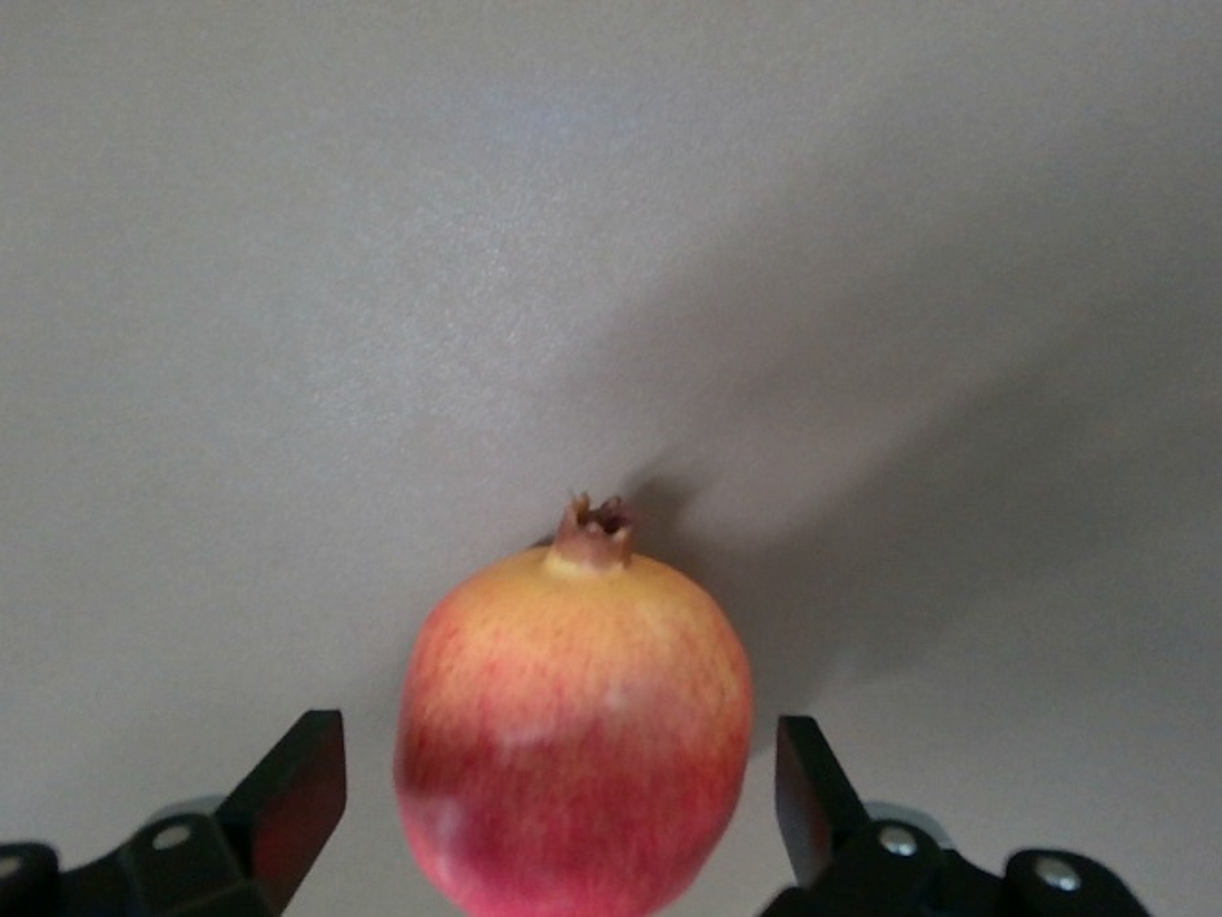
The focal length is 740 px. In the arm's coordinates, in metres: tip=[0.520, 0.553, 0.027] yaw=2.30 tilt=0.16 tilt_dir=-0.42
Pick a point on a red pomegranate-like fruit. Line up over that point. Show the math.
Red pomegranate-like fruit: at (573, 746)
Where the gripper would land: (567, 730)
Gap right in the image ~ 0.008 m
Gap up in the image ~ 0.018 m (measured parallel to the ground, though from here the point appears below the landing spot)
Image right, in the arm's axes = (cos(yaw), sin(yaw)) = (cos(2.30), sin(2.30)) = (-0.666, 0.746)
Image up, in the arm's axes = (-sin(yaw), cos(yaw)) = (-0.746, -0.666)
Move = gap right * image right + gap up * image up = 0.008 * (-0.666, 0.746) + 0.018 * (-0.746, -0.666) = (-0.019, -0.006) m
Target = tip + move = (0.520, 0.553) + (-0.019, -0.006) = (0.501, 0.547) m
Length of the move = sqrt((-0.019)**2 + (-0.006)**2) = 0.01992 m
Lined up already (within 0.02 m)? 0.01992 < 0.02, so yes
